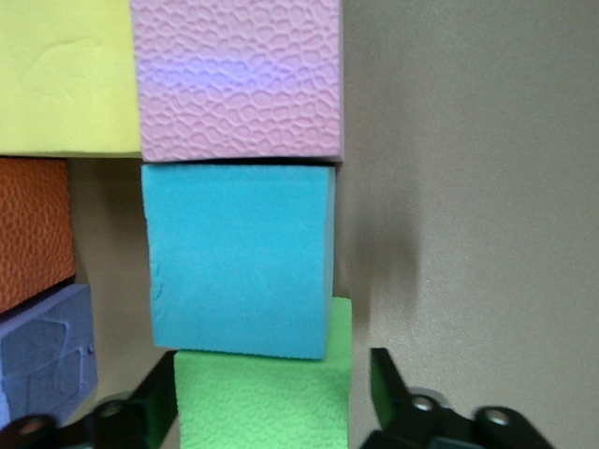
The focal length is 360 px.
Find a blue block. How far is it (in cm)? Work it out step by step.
Position in the image: (240, 234)
Endpoints: (234, 352), (238, 165)
Size in the image = √((238 - 234)² + (352 - 165)²) = 187 px
Real size ≈ 6.0 cm
Depth = focal length · real size / size in the image = 360 · 6.0 / 187 = 11.6 cm
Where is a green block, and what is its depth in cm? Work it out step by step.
Position in the image: (240, 401)
Endpoints: (175, 373), (350, 373)
Size in the image = 350 - 175 = 175 px
Real size ≈ 5.9 cm
Depth = focal length · real size / size in the image = 360 · 5.9 / 175 = 12.1 cm
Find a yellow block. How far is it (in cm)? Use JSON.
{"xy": [67, 60], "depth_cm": 10.7}
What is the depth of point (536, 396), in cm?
17.0
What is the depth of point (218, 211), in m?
0.11
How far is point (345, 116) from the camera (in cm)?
16.0
